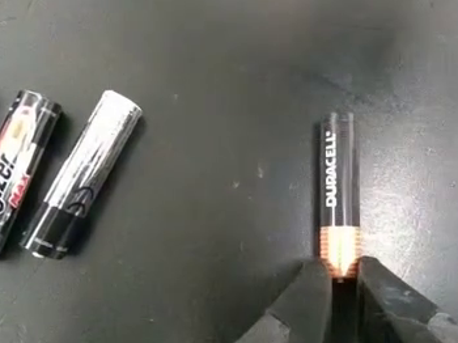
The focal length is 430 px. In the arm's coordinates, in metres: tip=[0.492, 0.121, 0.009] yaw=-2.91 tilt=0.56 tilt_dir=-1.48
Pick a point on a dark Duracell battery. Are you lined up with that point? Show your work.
Dark Duracell battery: pixel (339, 237)
Spot straight below the gripper: (329, 280)
Error right in the image ≈ 0.002 m
Error up in the image ≈ 0.011 m
Image right, in the arm's axes = (cos(yaw), sin(yaw)) = (cos(-2.91), sin(-2.91)) = (-0.973, -0.230)
Image up, in the arm's axes = (-sin(yaw), cos(yaw)) = (0.230, -0.973)
Move = error right · image right + error up · image up = 0.002 · (-0.973, -0.230) + 0.011 · (0.230, -0.973) = (0.001, -0.011) m
Target = tip + move = (0.492, 0.121) + (0.001, -0.011) = (0.493, 0.110) m
Distance to move = √(0.001² + (-0.011)²) = 0.011 m
Lined up (within 0.02 m)? 0.011 < 0.02, so yes
